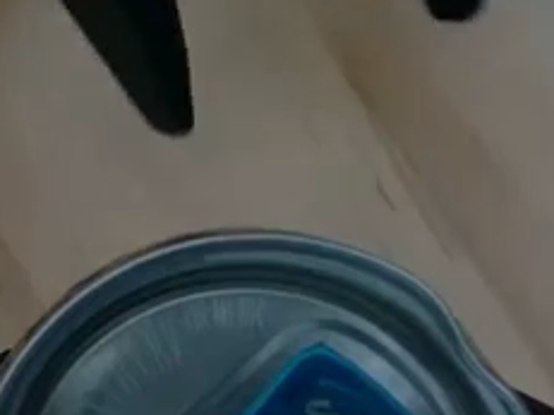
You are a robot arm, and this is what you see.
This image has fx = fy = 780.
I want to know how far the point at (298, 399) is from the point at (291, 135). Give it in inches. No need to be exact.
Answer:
6 in
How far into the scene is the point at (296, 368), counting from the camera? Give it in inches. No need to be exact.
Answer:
3 in
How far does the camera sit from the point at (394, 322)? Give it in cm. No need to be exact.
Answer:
7 cm
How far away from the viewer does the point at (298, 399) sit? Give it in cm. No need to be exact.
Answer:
7 cm
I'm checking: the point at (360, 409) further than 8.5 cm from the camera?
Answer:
no
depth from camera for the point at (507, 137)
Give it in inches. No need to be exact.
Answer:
9 in
